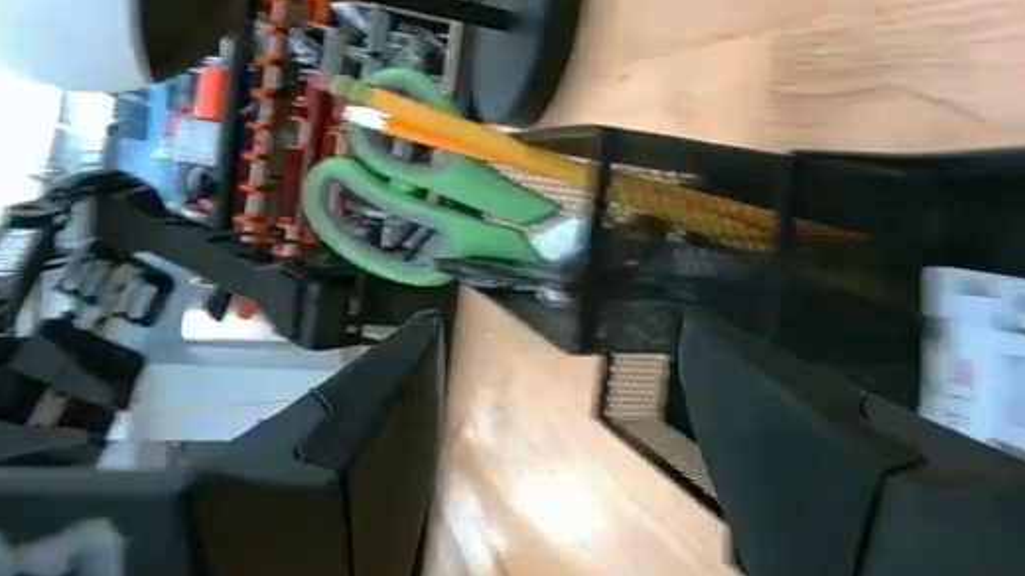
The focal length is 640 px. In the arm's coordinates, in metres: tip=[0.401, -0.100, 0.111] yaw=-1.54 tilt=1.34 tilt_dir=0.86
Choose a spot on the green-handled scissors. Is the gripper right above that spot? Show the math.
Green-handled scissors: pixel (472, 216)
Spot straight below the gripper: (999, 365)
Offset right in the picture ~ -0.104 m
Offset up in the picture ~ 0.063 m
Picture right, in the arm's axes = (cos(yaw), sin(yaw)) = (cos(-1.54), sin(-1.54)) = (0.031, -1.000)
Picture up, in the arm's axes = (-sin(yaw), cos(yaw)) = (1.000, 0.031)
Move = offset right * picture right + offset up * picture up = -0.104 * (0.031, -1.000) + 0.063 * (1.000, 0.031) = (0.060, 0.106) m
New position = tip + move = (0.401, -0.100) + (0.060, 0.106) = (0.461, 0.006) m
Length of the move = sqrt(0.060**2 + 0.106**2) = 0.122 m
Lined up (within 0.02 m)? 0.122 >= 0.02, so no
